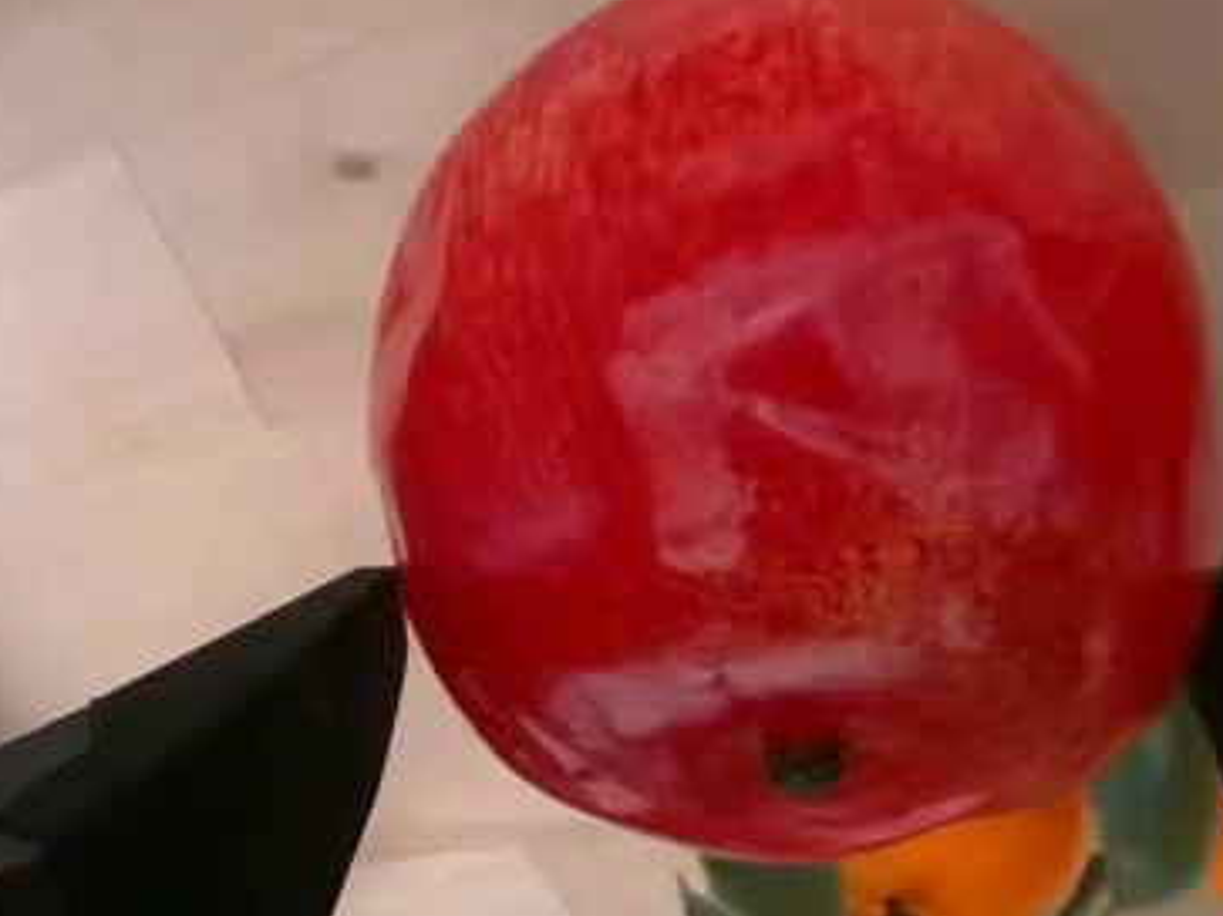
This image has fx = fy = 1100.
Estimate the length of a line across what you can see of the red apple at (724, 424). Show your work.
Physical size ≈ 6.8 cm
Opposite edges: (386, 490), (1196, 332)
Size in the image = √((1196 - 386)² + (490 - 332)²) = 825 px
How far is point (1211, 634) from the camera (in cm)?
10.0
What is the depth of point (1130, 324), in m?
0.083
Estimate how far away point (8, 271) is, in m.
0.166
